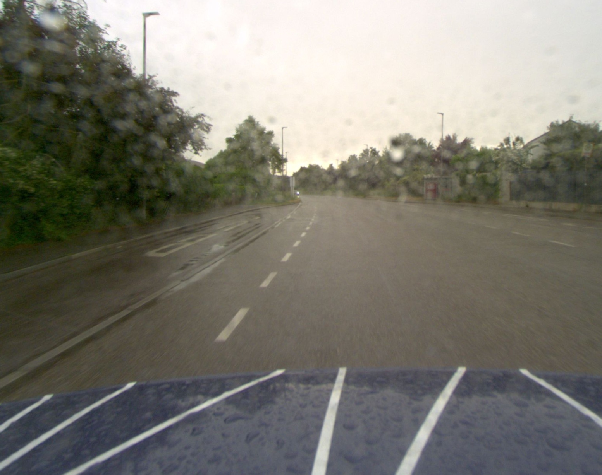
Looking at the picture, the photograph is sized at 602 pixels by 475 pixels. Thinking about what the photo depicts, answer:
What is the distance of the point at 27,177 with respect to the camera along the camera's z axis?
9.06m

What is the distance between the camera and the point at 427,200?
32.3m

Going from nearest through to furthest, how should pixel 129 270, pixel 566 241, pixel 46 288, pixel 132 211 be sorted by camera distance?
pixel 46 288
pixel 129 270
pixel 566 241
pixel 132 211

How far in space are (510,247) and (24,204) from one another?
1207 centimetres

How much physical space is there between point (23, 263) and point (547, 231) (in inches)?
567

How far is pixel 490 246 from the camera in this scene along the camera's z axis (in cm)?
910

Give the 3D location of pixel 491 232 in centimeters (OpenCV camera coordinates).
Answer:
(663, -15, 1149)

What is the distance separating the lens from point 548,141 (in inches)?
1763

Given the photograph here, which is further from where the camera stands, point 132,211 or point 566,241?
point 132,211

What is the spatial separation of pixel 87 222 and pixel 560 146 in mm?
50512

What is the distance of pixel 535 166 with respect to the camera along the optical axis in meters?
20.1

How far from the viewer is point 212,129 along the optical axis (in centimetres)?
1287

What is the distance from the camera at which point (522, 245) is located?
8.85m

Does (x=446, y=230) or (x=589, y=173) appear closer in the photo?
(x=446, y=230)

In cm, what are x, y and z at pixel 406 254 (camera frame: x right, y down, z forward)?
(267, 41, 864)

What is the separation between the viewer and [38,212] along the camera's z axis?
31.5ft

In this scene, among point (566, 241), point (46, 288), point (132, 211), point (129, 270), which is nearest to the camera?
point (46, 288)

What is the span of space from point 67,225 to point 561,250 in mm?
13210

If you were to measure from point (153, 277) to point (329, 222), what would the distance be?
35.3ft

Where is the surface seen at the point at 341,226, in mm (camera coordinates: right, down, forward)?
(1851, -504, 15244)

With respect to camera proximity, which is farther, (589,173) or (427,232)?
(589,173)

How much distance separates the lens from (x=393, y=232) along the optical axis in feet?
42.5

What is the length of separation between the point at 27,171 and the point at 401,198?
35252mm
